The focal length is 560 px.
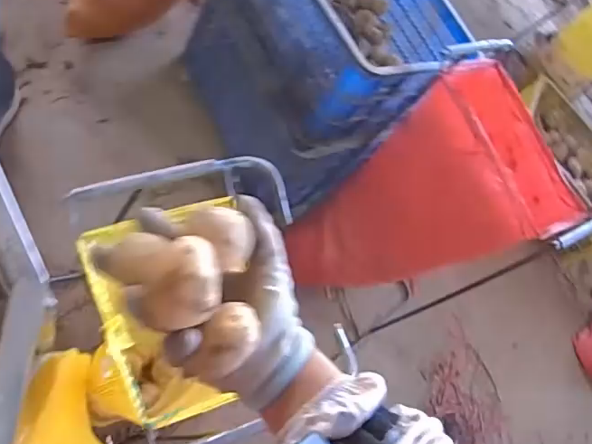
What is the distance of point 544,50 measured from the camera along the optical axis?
1.955 meters

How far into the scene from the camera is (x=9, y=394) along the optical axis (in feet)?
1.165

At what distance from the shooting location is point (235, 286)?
0.393 metres

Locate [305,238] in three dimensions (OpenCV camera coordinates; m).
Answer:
(0.023, 0.042, 1.416)

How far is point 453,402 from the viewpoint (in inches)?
57.79

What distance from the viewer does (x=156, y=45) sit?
148.3 cm

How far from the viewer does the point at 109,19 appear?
4.601ft

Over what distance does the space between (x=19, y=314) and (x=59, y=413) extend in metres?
0.274

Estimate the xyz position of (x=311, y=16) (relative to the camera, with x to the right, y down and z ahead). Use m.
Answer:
(0.045, -0.389, 1.009)

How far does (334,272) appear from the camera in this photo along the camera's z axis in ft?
4.464

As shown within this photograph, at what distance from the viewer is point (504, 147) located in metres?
1.048

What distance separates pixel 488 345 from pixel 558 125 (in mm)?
829

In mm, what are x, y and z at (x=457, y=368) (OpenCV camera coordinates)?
(477, 395, 1515)

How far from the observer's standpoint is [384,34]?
1.301m
